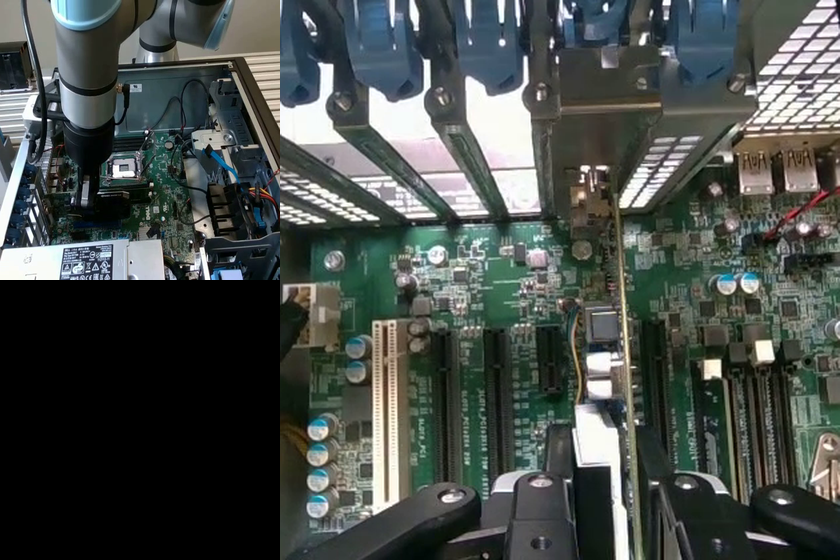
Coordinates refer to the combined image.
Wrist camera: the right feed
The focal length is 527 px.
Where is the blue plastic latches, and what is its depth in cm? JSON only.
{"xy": [376, 32], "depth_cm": 9.3}
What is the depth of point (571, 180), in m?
0.16
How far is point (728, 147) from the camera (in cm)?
19.1
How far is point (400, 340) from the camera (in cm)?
19.9
